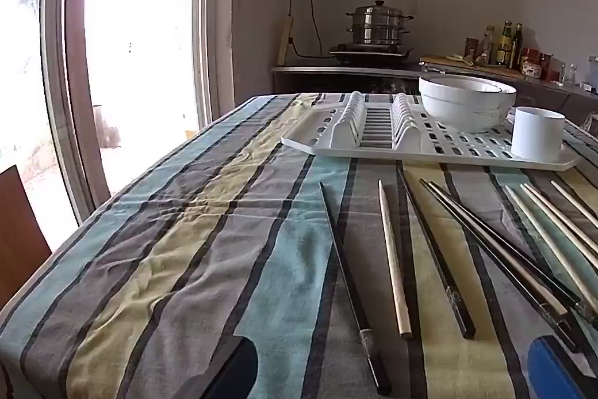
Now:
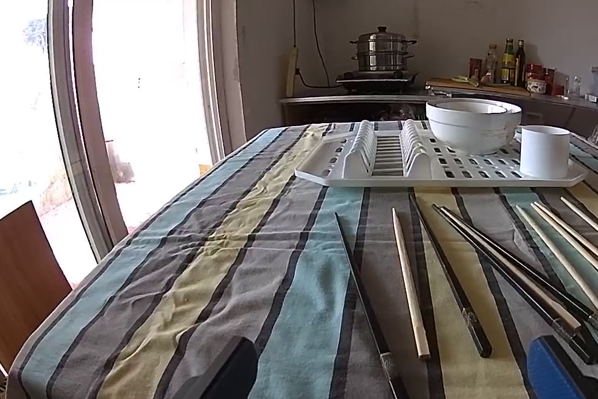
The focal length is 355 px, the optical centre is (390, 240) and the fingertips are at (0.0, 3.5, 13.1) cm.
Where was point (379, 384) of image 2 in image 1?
[357, 362]
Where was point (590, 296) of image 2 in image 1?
[577, 283]
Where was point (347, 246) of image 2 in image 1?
[331, 217]
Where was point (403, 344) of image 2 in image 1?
[385, 320]
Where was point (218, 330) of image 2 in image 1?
[194, 299]
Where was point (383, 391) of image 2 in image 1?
[361, 369]
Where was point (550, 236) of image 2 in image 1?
[539, 219]
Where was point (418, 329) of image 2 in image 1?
[400, 306]
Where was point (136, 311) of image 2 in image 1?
[112, 278]
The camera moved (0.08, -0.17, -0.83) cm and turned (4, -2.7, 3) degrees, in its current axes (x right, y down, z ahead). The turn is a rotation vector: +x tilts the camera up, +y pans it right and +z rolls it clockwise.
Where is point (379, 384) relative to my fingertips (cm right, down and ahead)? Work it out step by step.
In image 1: (357, 362)
Lens distortion: small
Without the rotation = (357, 362) rotated by (-4, 2.7, -3) degrees = (380, 391)
Disparity in y = 391 - 384 = 7 px, too small to triangulate
Depth ≈ 17.4 cm
Right of the camera ≈ -0.6 cm
Down from the camera ≈ 7.5 cm
From the fingertips = (right, down, depth) - fingertips = (-0.6, 7.5, 17.4) - (0.0, 3.5, 13.1) = (-0.6, 4.0, 4.3) cm
Between the fingers? no
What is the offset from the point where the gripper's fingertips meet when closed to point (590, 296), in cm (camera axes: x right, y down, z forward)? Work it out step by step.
In image 1: (577, 283)
Lens distortion: too large to triangulate
Depth ≈ 23.0 cm
Right of the camera ≈ 14.8 cm
Down from the camera ≈ 4.2 cm
From the fingertips = (right, down, depth) - fingertips = (14.8, 4.2, 23.0) - (0.0, 3.5, 13.1) = (14.8, 0.7, 9.9) cm
Between the fingers? no
